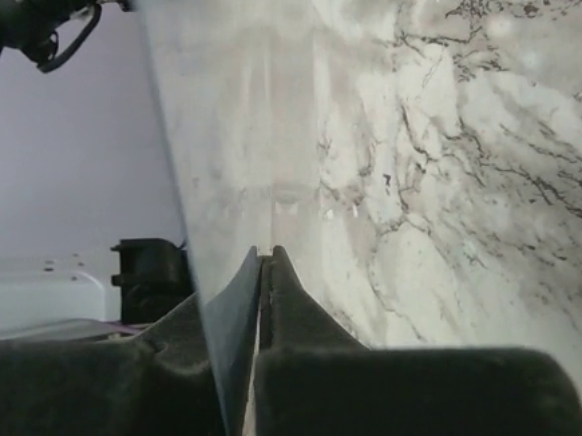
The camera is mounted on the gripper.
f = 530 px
In this picture, how far from the camera is the spot at pixel (332, 260), in centimeters? Answer in JSON.
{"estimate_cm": 32.0}

Could you estimate how far the spot at pixel (490, 201) is from the camera, in centimeters? Answer in JSON.
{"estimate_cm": 15.9}

What distance separates the spot at pixel (480, 316) from the camera, in centimeters? Answer in JSON.
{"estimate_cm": 17.5}

Can you tell how far the spot at pixel (537, 281) is from the camera, in centimeters? Answer in JSON.
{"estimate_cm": 14.4}

Where along the depth axis is the spot at pixel (67, 312), counting from the camera, in centimeters? Answer in JSON.
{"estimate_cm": 52.0}

